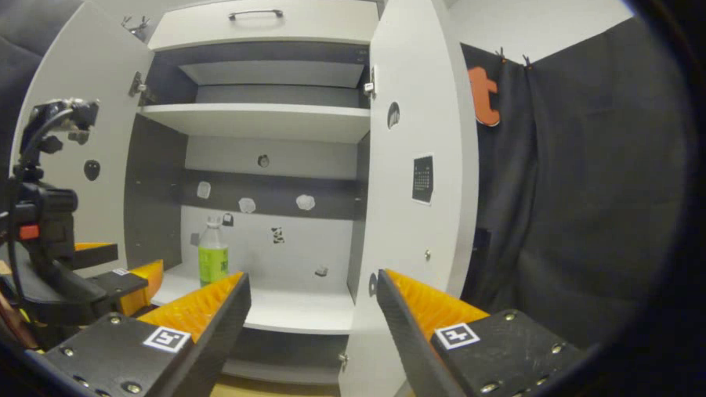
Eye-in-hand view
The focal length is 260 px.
Q: How far is the spot at (471,8) from where the picture was taken?
A: Approximately 115.7 centimeters.
Q: Estimate the real-world distance between the spot at (313,247) and the spot at (277,91).
A: Approximately 49.4 centimeters.
Q: Camera distance of the spot at (466,207)?
A: Approximately 15.0 centimeters.
Q: Can you tell how far the spot at (313,247) is from the camera?
A: Approximately 65.3 centimeters.
Q: Can you tell how far the spot at (229,160) is from the camera?
A: Approximately 59.5 centimeters.
Q: From the camera, how far is the spot at (277,91)?
A: Approximately 60.5 centimeters.
Q: What is the direct line distance between the spot at (466,207) and the spot at (471,8)?
A: Approximately 200.8 centimeters.
